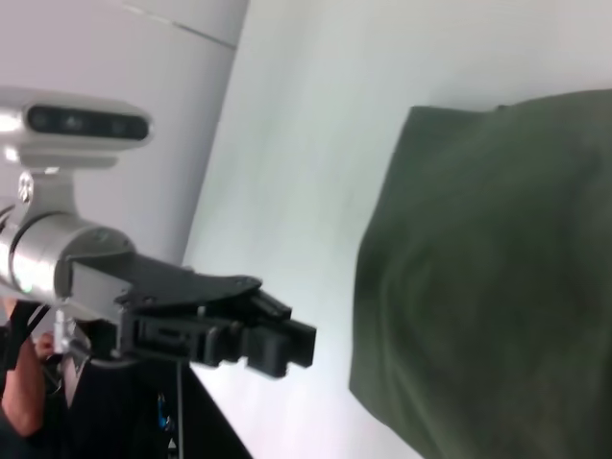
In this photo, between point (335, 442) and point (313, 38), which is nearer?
point (335, 442)

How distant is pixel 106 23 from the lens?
2.558 feet

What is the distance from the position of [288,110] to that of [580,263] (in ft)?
1.32

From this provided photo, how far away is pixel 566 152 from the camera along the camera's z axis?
293 millimetres

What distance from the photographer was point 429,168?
1.237 feet

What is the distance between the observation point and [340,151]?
1.699 feet

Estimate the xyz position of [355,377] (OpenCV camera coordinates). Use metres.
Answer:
(0.034, 0.100, 0.393)

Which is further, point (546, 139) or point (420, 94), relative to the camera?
point (420, 94)

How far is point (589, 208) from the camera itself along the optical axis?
10.87 inches

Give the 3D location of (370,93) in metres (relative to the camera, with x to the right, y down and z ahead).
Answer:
(0.055, -0.116, 0.495)

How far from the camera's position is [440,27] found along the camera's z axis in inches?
17.10

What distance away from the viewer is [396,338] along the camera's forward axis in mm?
367

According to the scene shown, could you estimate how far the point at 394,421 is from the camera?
0.35 m

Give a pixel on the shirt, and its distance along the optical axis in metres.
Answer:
[499, 277], 0.319 metres

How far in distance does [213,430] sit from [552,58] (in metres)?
0.59

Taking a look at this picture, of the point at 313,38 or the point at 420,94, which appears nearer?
the point at 420,94

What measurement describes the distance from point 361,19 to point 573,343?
0.36 meters

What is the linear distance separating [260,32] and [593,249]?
1.830ft
